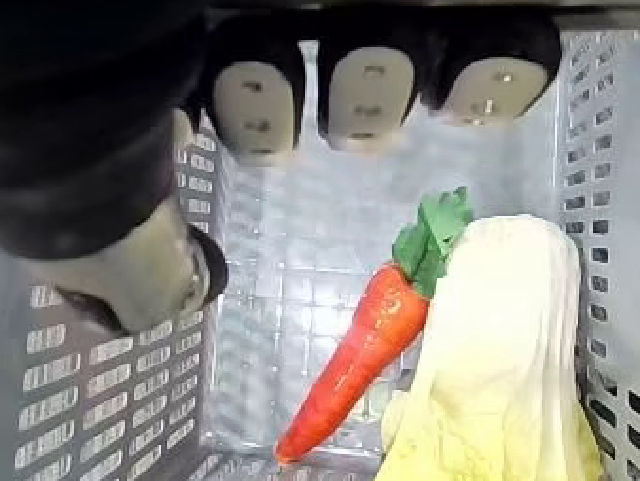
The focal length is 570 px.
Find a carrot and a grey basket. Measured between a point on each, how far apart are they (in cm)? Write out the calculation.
Carrot: pixel (391, 313), depth ~ 29.8 cm
Grey basket: pixel (112, 480), depth ~ 26.8 cm
Offset across the image ~ 15.5 cm
Depth offset = 29.8 - 26.8 = 3.0 cm
Straight-line distance = sqrt(offset across the image**2 + depth offset**2) = sqrt(15.5**2 + 3.0**2) = 15.8 cm
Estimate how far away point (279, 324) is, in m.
0.360
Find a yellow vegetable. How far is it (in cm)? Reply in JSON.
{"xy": [491, 470], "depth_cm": 24.4}
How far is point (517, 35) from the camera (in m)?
0.079
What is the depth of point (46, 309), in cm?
22.5
